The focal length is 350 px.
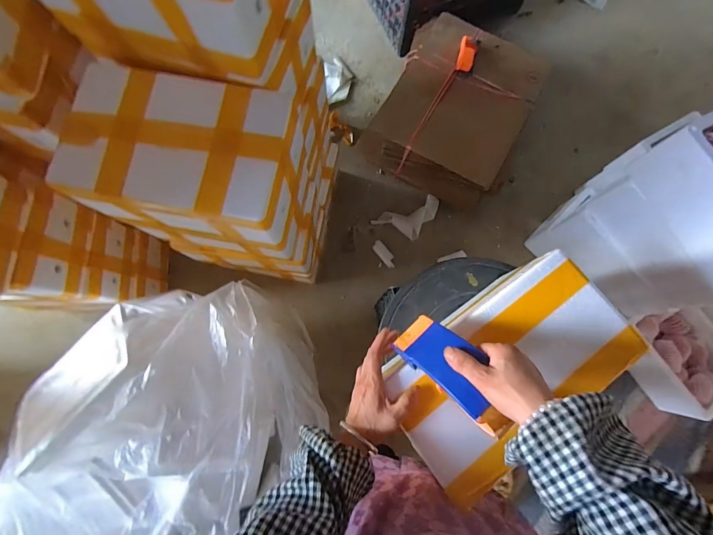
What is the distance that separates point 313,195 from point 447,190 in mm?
504

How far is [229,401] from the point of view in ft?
2.50

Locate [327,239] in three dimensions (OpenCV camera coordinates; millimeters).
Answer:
(-93, -89, 1139)

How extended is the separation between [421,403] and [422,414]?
0.01m

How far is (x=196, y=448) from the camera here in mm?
738

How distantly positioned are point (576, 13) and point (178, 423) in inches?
81.99

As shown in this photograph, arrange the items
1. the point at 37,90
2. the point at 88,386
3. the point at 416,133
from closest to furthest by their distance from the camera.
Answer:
the point at 37,90 → the point at 88,386 → the point at 416,133

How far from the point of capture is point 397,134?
3.649 ft

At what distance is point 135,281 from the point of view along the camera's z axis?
911mm

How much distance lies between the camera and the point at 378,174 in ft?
4.06

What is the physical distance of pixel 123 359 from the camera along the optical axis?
2.322ft

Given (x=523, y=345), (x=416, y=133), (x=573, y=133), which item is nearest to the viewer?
(x=523, y=345)

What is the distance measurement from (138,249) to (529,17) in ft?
5.64

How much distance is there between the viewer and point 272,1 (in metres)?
0.52

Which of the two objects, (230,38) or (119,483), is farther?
(119,483)

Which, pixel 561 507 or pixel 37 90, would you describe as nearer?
pixel 561 507

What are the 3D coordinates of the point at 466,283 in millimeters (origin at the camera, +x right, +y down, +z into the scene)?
(213, 31, 683)

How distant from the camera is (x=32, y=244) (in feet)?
2.11

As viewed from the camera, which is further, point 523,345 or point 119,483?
point 119,483

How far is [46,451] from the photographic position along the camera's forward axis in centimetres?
68.5

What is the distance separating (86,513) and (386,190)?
1.11 m

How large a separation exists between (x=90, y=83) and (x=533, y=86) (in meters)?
1.17

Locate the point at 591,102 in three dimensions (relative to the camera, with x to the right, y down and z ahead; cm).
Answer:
(84.2, -59.0, 126.5)
